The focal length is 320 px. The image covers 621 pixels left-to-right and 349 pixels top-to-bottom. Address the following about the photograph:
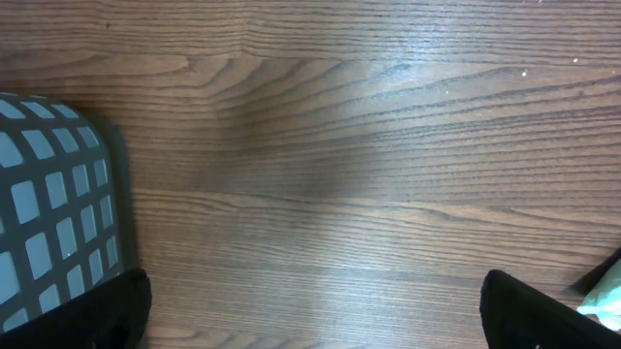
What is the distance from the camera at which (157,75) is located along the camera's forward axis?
273 millimetres

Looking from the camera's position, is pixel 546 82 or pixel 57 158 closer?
pixel 57 158

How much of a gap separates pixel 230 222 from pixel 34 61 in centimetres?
22.5

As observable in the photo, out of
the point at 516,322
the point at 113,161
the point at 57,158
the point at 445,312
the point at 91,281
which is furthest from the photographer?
the point at 445,312

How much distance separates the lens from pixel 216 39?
10.29 inches

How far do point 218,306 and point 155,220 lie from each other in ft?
0.368

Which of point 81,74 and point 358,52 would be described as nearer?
point 358,52

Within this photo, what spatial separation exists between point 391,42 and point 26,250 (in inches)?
11.09

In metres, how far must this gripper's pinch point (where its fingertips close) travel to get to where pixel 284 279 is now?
0.235

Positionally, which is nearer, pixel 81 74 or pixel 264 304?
pixel 81 74

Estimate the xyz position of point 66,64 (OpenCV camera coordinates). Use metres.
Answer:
(-0.217, -0.098, 0.276)

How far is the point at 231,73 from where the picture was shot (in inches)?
10.53

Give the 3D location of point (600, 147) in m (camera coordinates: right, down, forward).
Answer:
(0.242, -0.023, 0.261)

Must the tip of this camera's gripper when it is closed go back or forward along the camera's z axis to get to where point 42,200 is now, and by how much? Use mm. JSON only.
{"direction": "forward", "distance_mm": 93}

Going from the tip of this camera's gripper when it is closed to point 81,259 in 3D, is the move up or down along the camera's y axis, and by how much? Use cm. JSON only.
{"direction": "down", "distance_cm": 2.6}

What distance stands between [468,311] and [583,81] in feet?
0.747

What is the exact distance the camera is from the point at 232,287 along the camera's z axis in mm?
324

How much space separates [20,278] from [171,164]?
0.140 metres

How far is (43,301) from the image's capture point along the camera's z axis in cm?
19.0

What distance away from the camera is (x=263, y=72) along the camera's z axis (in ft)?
0.871

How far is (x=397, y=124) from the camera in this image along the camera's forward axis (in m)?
0.269

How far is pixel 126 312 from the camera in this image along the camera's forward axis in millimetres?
84

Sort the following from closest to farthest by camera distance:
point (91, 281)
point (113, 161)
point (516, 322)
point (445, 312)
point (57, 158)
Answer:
point (516, 322)
point (57, 158)
point (91, 281)
point (113, 161)
point (445, 312)

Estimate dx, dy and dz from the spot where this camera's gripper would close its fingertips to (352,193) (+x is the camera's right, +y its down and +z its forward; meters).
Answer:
(0.038, -0.017, 0.192)

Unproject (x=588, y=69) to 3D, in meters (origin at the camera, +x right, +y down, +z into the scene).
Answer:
(0.218, -0.084, 0.246)

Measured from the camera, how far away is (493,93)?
0.840ft

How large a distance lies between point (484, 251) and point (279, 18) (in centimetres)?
27.6
